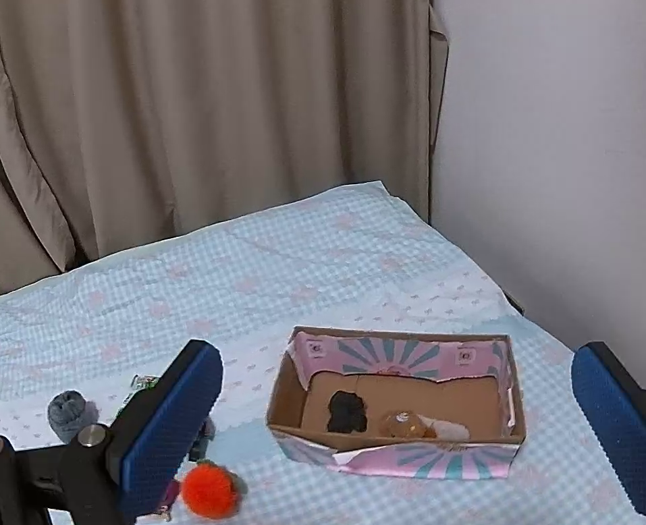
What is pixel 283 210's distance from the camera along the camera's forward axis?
99.4cm

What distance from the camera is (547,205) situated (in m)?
0.734

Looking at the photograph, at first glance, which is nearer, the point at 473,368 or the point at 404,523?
the point at 404,523

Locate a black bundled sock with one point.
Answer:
(348, 411)

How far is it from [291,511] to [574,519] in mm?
373

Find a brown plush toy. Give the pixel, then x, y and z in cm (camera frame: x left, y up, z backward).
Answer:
(411, 425), at (-11.1, -22.1, -51.9)

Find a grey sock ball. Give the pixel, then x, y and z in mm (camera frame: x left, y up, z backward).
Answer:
(71,415), at (424, -257, -561)

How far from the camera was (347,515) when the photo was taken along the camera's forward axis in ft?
1.545

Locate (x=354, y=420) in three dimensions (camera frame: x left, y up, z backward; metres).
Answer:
(-0.038, -0.225, -0.559)

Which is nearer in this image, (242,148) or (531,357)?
(531,357)

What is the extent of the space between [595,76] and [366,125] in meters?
0.660

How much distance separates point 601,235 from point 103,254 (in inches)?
45.00

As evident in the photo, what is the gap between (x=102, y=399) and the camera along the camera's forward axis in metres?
0.653

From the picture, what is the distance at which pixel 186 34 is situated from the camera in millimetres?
783

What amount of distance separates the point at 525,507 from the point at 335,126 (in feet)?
3.152

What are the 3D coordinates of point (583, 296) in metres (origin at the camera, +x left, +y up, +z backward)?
(-0.512, -0.079, -0.706)

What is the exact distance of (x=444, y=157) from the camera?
1039 mm

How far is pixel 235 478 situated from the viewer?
541 mm

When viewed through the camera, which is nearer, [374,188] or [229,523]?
[229,523]

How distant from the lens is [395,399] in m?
0.595

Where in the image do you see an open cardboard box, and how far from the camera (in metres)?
(286,405), 0.553 metres
